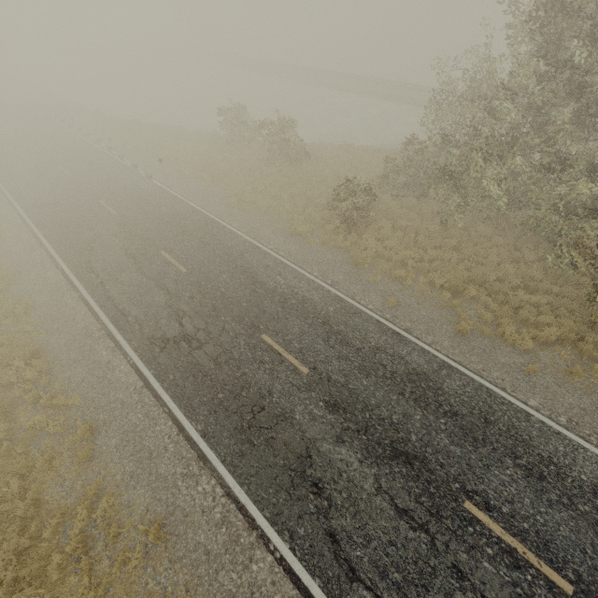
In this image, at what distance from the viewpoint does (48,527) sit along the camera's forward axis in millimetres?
7121

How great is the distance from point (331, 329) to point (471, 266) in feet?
25.3

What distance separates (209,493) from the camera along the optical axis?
771 cm

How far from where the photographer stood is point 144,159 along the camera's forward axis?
23.1 meters

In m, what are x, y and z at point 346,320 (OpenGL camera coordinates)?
(1.78, -0.83, -11.30)

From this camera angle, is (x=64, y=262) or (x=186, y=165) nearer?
(x=64, y=262)

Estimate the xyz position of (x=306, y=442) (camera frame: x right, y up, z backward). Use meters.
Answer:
(0.22, -3.98, -8.29)

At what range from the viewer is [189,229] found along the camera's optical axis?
621 inches

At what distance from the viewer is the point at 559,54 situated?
901 cm

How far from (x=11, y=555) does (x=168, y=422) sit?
162 inches

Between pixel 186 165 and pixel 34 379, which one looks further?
pixel 186 165

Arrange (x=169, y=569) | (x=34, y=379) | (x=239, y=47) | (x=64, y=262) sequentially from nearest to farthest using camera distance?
(x=169, y=569), (x=34, y=379), (x=64, y=262), (x=239, y=47)

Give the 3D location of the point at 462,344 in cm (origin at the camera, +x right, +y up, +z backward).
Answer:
(588, -163, -1073)

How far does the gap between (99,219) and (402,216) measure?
1678 centimetres

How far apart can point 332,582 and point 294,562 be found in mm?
865

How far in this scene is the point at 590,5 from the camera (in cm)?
850

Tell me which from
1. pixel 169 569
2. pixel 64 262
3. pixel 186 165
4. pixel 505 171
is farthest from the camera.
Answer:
pixel 186 165

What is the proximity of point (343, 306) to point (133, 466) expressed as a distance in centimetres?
845

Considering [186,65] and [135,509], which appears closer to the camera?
[135,509]

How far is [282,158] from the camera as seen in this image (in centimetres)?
2138

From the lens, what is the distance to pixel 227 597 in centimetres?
641
